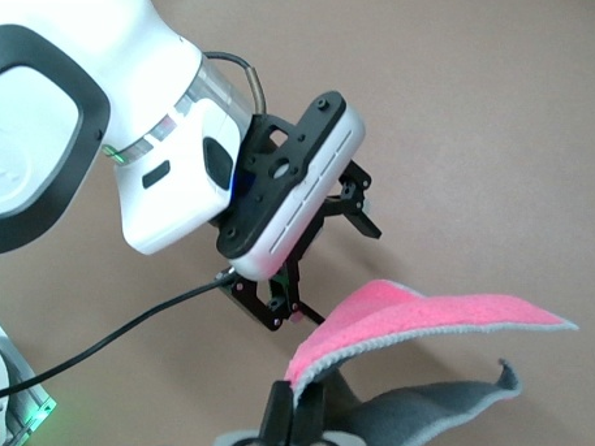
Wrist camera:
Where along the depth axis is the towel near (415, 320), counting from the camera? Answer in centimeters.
18.2
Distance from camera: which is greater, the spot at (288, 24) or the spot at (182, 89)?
spot at (288, 24)
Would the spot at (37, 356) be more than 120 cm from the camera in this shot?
no
